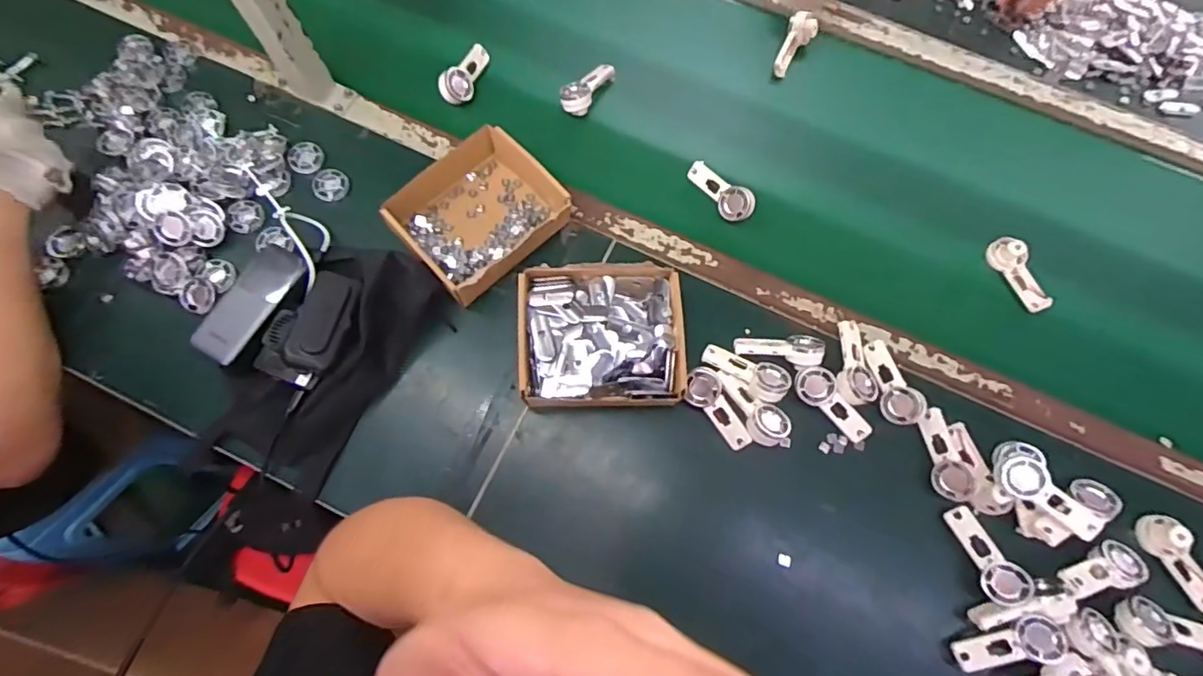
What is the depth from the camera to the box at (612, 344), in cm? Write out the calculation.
Edge pixels: (517, 335), (685, 335)
True size parallel to the image plane ≈ 18.1 cm
Size in the image = 685 − 517 = 168 px
Focal length ≈ 530 px
Depth = focal length × true size / size in the image = 530 × 18.1 / 168 = 57.1 cm
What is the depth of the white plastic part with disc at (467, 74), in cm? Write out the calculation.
Edge pixels: (442, 97), (489, 55)
True size parallel to the image plane ≈ 8.3 cm
Size in the image = √((489 − 442)² + (97 − 55)²) = 63 px
Depth = focal length × true size / size in the image = 530 × 8.3 / 63 = 69.8 cm
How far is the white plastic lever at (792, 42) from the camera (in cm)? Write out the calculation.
Edge pixels: (805, 11), (781, 79)
True size parallel to the image plane ≈ 10.0 cm
Size in the image = √((805 − 781)² + (79 − 11)²) = 72 px
Depth = focal length × true size / size in the image = 530 × 10.0 / 72 = 73.6 cm
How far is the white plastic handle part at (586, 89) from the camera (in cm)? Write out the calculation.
Edge pixels: (608, 64), (568, 114)
True size parallel to the image plane ≈ 8.4 cm
Size in the image = √((608 − 568)² + (114 − 64)²) = 64 px
Depth = focal length × true size / size in the image = 530 × 8.4 / 64 = 69.6 cm
